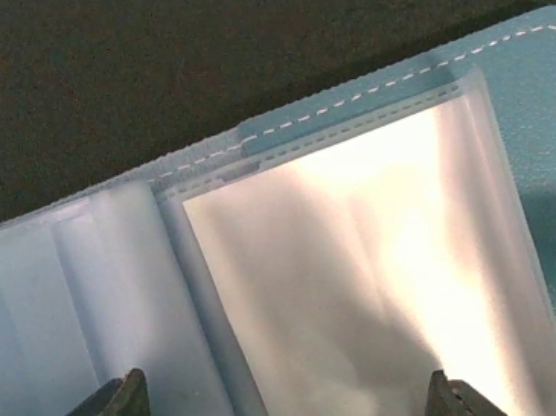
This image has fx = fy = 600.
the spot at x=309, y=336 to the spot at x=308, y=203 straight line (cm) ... 2
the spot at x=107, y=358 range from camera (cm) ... 9
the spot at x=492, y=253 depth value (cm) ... 10
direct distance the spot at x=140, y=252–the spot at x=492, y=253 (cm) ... 6
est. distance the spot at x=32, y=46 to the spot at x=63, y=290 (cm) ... 4
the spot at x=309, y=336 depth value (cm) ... 10
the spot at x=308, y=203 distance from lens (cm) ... 10
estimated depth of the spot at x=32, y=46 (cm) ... 10
